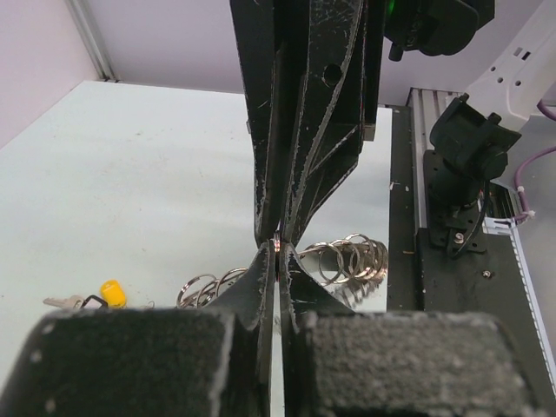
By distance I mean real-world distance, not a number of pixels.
The estimated distance from pixel [297, 41] to pixel [495, 161] is 34.2 centimeters.
The estimated distance from pixel [155, 191] to pixel [116, 267] is 13.9 centimeters.
The estimated distance from pixel [402, 208] to pixel [344, 163] is 34.8 centimeters.
Pixel [116, 267] is at a depth of 44.3 centimeters.
The additional distance from the camera to pixel [155, 191], beyond pixel [297, 41], is 37.7 centimeters.
